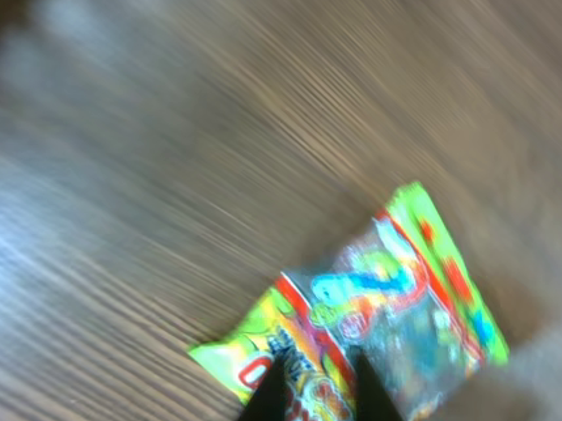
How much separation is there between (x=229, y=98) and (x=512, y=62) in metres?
0.179

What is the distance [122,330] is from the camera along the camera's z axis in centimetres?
25.5

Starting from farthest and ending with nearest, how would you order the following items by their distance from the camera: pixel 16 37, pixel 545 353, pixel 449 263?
1. pixel 545 353
2. pixel 449 263
3. pixel 16 37

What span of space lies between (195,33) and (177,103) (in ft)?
0.125

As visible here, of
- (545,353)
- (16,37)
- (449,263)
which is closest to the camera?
(16,37)

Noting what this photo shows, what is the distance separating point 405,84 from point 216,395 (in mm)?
226

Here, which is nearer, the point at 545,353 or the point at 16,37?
the point at 16,37

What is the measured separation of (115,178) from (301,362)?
0.149 meters

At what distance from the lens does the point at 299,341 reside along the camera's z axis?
0.253m

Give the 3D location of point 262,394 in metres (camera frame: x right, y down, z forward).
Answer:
(-0.003, 0.031, 0.072)

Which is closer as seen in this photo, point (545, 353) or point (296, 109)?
point (296, 109)

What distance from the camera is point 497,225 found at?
27.7 cm

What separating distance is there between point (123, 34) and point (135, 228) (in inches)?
3.98

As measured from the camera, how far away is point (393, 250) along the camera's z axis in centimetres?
23.9

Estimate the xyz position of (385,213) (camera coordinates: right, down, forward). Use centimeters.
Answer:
(6.2, 0.2, 24.5)

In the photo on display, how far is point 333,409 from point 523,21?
10.64 inches

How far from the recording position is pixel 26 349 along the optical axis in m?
0.250

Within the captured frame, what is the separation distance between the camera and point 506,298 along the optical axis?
0.949 ft

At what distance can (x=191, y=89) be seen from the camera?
9.26 inches

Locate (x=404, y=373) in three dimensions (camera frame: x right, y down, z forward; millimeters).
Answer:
(75, 100, 251)

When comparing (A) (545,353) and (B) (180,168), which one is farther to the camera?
(A) (545,353)

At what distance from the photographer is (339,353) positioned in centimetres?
25.7

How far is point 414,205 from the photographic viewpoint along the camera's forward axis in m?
0.243
